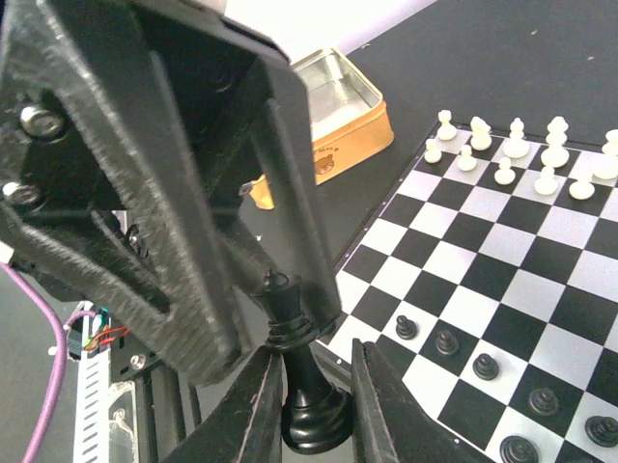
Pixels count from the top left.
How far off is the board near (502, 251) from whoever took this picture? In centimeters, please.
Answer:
The camera is 29.3 centimeters from the board near (502, 251).
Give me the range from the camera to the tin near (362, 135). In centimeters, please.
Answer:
About 40.8 centimeters.
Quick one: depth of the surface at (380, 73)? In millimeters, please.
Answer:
Approximately 522 millimeters.
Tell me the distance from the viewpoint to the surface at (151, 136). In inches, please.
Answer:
It's 2.7 inches away.
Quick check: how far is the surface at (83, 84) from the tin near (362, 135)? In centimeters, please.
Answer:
Roughly 36.7 centimeters in a straight line.
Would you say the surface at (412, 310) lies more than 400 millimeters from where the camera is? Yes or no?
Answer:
no
